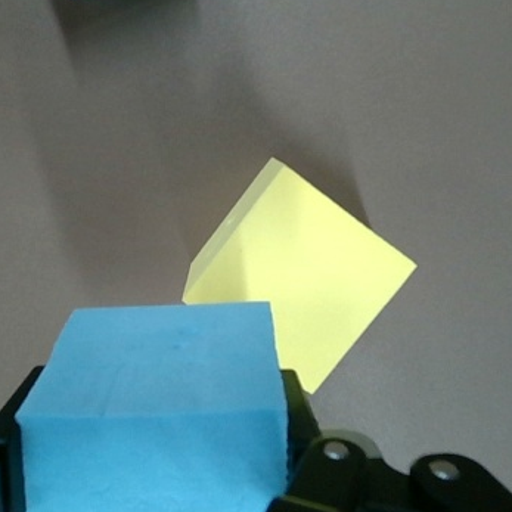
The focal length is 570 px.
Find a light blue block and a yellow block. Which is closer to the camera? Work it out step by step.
Light blue block: at (154, 415), depth ≈ 12.0 cm
Yellow block: at (288, 248), depth ≈ 20.6 cm
Depths: 12.0 < 20.6
Answer: light blue block
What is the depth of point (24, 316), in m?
0.28
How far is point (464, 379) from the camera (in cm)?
27.1
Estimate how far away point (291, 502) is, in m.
0.09
